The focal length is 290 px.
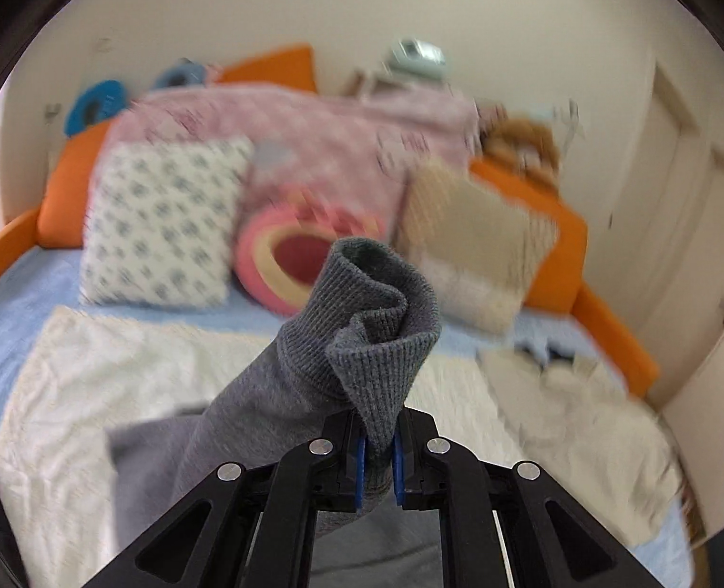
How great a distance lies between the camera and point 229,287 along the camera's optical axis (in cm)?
63.1

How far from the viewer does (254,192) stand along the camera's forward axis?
2.019 ft

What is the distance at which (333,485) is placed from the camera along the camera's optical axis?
0.214 ft

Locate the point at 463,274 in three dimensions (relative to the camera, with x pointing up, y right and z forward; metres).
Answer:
(0.046, 0.226, 0.631)

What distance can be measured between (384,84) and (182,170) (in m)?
0.574

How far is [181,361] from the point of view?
41.4 centimetres

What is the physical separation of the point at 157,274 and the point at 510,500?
0.617 m

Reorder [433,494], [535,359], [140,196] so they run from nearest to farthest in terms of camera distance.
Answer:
[433,494] → [140,196] → [535,359]

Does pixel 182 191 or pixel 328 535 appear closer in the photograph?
pixel 328 535

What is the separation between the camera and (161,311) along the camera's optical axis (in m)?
0.507

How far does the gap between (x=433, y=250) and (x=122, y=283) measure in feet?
2.217

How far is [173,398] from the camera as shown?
364mm

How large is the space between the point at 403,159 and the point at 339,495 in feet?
2.429

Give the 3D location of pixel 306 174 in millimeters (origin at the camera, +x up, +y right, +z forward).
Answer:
(280, -129, 634)

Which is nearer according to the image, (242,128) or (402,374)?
(402,374)

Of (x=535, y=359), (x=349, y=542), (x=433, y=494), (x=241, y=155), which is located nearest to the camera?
(x=433, y=494)

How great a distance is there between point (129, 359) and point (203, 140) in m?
0.525

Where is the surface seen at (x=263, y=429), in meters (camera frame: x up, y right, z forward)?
(-0.054, -0.040, 0.105)

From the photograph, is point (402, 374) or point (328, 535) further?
point (328, 535)

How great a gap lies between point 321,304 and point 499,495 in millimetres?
79

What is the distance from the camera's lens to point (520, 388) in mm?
537

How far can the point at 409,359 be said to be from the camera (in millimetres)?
79

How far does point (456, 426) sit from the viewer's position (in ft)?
1.449
